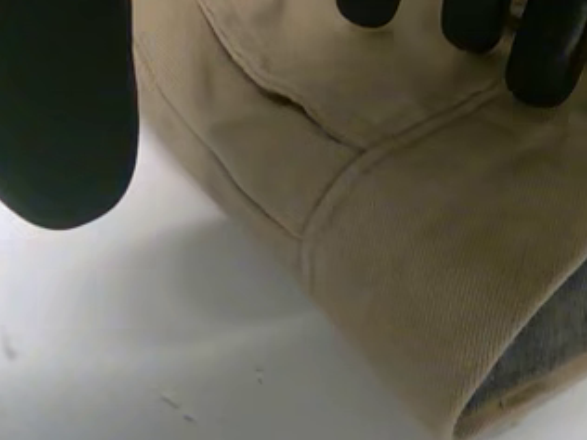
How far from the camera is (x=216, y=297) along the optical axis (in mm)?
163

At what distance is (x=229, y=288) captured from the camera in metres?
0.164

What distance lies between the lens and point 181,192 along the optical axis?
0.173 metres

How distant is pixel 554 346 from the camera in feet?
0.524

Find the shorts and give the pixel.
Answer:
(411,201)
